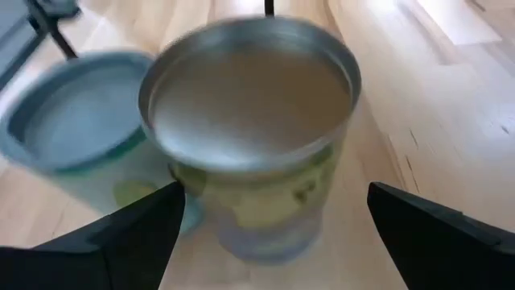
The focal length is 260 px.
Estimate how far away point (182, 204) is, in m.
0.10
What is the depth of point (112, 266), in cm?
6.1
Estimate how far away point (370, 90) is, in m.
0.21
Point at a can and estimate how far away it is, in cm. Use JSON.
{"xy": [74, 137], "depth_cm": 9.9}
